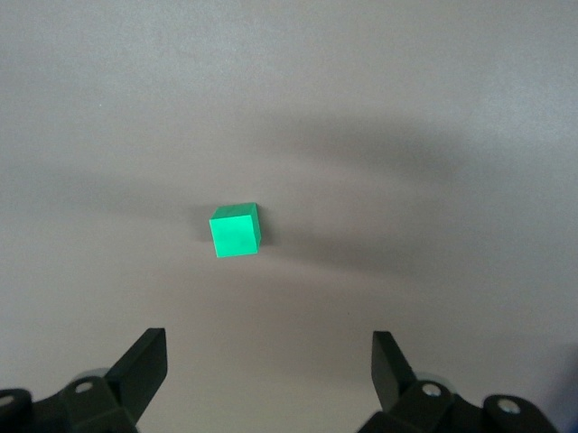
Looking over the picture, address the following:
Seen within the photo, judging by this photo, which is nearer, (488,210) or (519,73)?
(519,73)

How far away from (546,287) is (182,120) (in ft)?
1.20

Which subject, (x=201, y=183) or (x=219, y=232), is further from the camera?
(x=201, y=183)

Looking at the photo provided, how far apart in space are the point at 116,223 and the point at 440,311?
1.050 ft

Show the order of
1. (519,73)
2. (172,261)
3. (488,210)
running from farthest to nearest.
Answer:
1. (172,261)
2. (488,210)
3. (519,73)

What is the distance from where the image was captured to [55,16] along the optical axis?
26.5 cm

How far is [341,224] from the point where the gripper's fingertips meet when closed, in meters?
0.17

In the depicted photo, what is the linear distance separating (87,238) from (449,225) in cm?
33.3

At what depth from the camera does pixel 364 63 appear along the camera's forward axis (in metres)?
0.27

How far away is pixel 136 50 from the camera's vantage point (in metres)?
0.27

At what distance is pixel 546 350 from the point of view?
353 millimetres

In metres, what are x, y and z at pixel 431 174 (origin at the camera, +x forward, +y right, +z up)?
(0.297, 0.119, 0.039)

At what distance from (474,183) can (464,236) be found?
0.05 meters

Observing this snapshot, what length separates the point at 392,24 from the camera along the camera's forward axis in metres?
0.26

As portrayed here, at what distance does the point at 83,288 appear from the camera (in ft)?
1.13

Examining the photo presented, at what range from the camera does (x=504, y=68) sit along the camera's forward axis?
26.8 cm

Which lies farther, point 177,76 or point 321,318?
point 321,318

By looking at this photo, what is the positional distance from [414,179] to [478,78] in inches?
3.59

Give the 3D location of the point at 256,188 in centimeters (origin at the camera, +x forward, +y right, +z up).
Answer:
(30.6, -3.1, 2.8)

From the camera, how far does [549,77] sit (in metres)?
0.27

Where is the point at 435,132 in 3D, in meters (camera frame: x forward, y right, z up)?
(0.285, 0.118, 0.072)

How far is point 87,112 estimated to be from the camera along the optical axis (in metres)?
0.29

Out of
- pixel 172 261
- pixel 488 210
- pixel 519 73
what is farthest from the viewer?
pixel 172 261

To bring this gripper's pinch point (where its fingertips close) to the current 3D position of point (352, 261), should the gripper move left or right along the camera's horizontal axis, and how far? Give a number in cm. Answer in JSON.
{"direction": "right", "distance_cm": 6.7}

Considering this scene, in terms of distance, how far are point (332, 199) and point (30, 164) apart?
26.7cm

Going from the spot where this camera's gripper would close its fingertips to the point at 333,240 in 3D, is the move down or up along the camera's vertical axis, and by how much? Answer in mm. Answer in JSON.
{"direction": "up", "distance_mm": 44}

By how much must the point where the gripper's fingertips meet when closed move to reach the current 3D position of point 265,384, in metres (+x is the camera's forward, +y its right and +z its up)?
(0.213, -0.017, -0.116)
